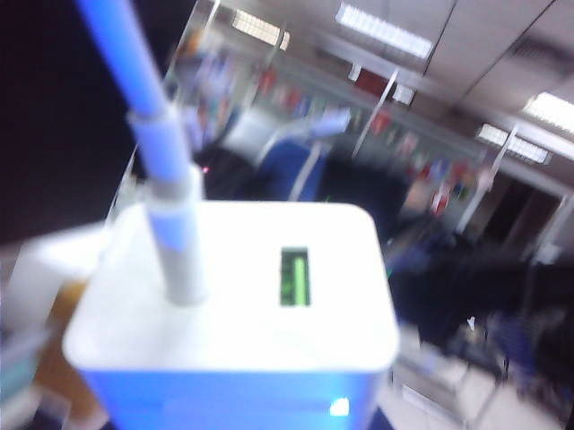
Please tell me whether pixel <372, 188> or pixel <68, 141> is farther from the camera.
=> Pixel <68, 141>
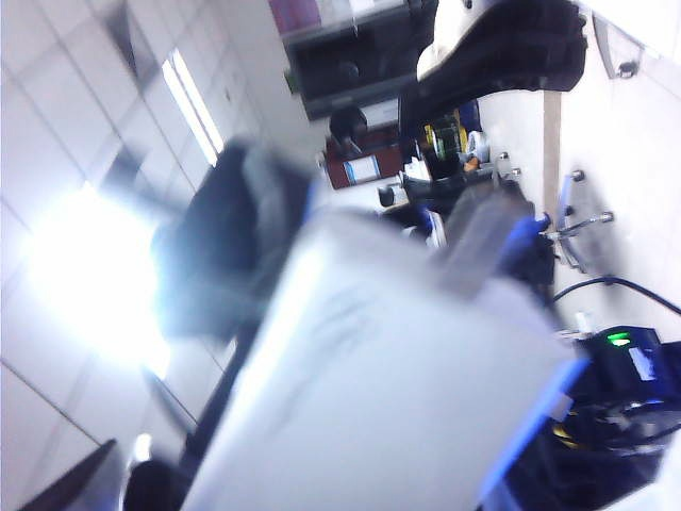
Please tell me whether pixel <22, 276> or pixel <396, 73> is farther from the camera.
=> Pixel <396, 73>
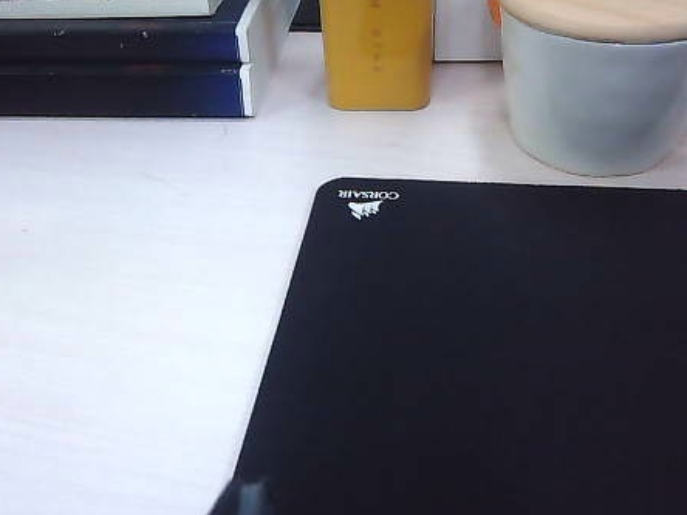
Please tell me whether pixel <608, 274> or pixel <404, 161> is farther from the camera.
=> Pixel <404, 161>
